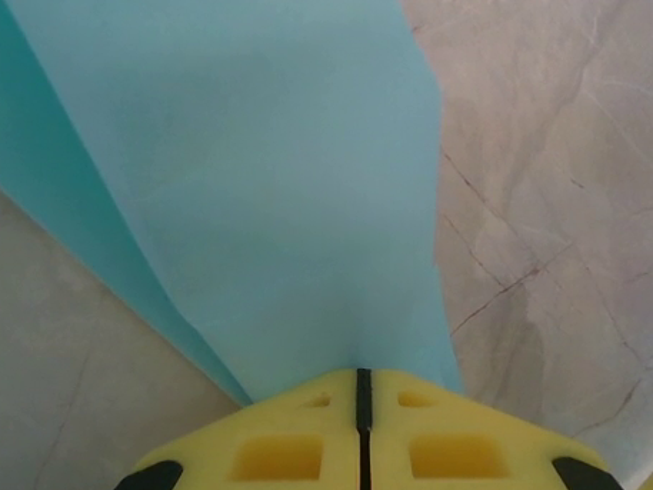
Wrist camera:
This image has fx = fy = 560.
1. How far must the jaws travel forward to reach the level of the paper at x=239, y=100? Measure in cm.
~1.1cm
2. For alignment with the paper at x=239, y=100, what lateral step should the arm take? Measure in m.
left 0.018m
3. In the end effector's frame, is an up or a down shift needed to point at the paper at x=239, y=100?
up
